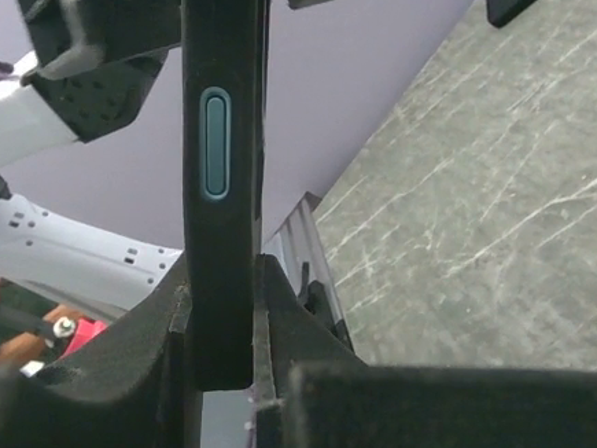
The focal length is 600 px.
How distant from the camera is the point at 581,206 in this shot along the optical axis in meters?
0.419

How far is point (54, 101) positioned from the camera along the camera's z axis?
36.2cm

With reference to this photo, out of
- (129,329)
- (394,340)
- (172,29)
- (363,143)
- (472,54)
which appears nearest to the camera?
(129,329)

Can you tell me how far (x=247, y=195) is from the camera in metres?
0.101

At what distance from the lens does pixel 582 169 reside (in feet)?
1.420

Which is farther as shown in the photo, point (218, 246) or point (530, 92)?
point (530, 92)

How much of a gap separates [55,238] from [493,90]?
1.401 feet

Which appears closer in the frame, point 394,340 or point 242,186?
point 242,186

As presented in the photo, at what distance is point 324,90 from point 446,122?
20.8 cm

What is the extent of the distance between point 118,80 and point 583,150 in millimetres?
328

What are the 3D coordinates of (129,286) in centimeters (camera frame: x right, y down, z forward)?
(-14.7, 5.4, 51.3)

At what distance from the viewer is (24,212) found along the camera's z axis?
502 mm

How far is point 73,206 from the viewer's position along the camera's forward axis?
81.1 centimetres

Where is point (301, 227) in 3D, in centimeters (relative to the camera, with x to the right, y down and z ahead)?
(0.2, 0.4, 81.0)

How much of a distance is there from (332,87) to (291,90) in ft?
0.177

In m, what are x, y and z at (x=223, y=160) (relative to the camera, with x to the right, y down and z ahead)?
(-0.013, -0.011, 0.098)

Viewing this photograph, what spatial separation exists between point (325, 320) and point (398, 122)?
0.258 m

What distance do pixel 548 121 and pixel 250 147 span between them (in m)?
0.448

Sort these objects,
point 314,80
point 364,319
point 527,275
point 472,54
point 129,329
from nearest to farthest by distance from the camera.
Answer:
point 129,329
point 527,275
point 364,319
point 472,54
point 314,80

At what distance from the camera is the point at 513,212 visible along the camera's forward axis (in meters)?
0.473

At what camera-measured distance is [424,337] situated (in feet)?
1.616

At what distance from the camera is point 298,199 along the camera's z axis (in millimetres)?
851
